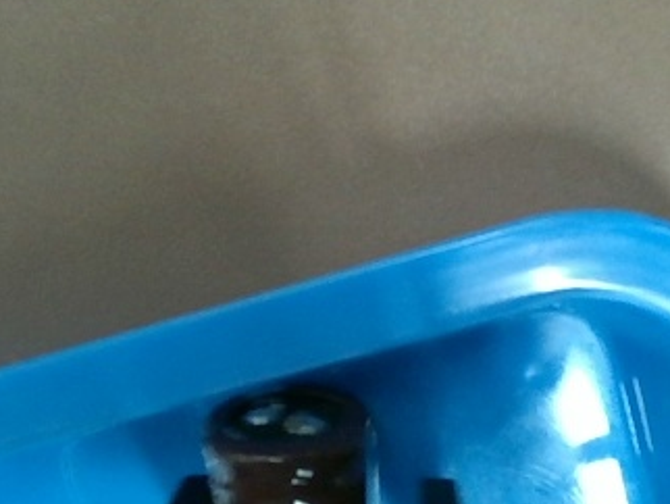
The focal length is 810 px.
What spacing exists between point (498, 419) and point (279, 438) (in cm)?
4.7

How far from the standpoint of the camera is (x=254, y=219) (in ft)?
0.502

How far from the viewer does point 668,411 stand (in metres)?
0.144

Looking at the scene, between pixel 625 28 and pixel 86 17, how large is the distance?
0.096 metres

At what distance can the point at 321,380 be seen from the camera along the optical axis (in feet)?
0.510

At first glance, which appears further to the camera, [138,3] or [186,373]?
[138,3]

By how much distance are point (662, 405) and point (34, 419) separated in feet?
0.355

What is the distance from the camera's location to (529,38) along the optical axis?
14.1 cm

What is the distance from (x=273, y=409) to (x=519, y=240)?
0.056 meters

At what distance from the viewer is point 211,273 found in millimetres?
156

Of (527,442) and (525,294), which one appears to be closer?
(525,294)

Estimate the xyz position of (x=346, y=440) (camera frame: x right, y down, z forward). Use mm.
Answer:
(2, 32, 136)

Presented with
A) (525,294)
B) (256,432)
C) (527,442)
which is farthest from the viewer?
(527,442)

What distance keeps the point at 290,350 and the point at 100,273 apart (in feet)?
0.176

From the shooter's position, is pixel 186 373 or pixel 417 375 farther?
pixel 417 375

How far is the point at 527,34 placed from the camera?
5.56 inches

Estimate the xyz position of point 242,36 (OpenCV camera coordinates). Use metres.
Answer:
(-0.016, -0.039, 0.145)

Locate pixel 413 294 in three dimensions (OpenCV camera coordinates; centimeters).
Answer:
(1.2, 0.6, 11.8)

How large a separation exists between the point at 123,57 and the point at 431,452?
0.095m

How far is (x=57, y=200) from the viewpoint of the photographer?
155 millimetres

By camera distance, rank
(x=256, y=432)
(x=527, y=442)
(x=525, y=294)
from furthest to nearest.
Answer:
(x=527, y=442)
(x=256, y=432)
(x=525, y=294)

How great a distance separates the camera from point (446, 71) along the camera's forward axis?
14.4cm

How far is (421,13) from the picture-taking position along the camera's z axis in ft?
0.465
